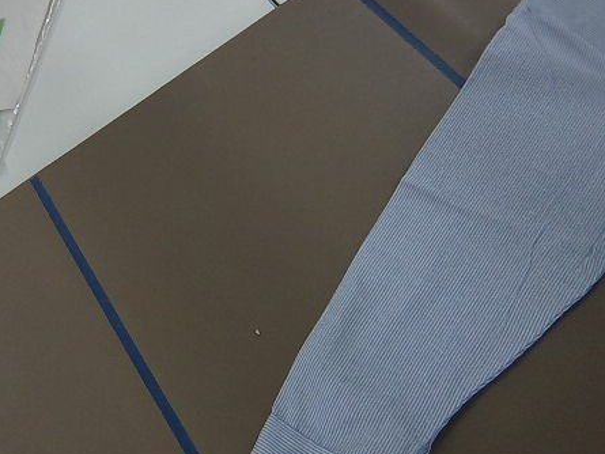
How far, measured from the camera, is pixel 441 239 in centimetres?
56.4

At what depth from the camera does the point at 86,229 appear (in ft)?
2.048

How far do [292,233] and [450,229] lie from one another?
0.141 metres

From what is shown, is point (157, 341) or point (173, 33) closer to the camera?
point (157, 341)

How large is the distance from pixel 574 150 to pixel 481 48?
0.139m

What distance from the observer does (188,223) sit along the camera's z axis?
1.999 feet

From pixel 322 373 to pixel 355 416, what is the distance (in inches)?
1.76

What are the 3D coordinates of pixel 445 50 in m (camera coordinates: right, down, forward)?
(0.142, -0.175, 0.644)

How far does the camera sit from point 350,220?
23.05 inches

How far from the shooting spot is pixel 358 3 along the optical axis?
27.00 inches

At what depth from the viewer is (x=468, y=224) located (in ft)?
1.857

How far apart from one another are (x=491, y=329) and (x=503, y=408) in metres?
0.063

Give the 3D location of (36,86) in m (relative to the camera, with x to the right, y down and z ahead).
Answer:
(-0.366, -0.194, 0.850)

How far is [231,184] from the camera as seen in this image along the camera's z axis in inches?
24.42

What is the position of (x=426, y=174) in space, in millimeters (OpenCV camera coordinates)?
(113, -48, 591)

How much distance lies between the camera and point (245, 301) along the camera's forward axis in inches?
22.41

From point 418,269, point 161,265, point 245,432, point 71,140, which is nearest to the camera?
point 245,432

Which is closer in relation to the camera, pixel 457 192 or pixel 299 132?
pixel 457 192

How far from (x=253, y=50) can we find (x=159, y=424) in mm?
395

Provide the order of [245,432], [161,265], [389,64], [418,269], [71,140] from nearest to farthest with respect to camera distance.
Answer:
1. [245,432]
2. [418,269]
3. [161,265]
4. [389,64]
5. [71,140]

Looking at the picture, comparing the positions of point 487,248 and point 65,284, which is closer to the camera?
point 487,248

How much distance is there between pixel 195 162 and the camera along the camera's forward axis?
0.637 metres

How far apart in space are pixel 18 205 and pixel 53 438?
247 mm
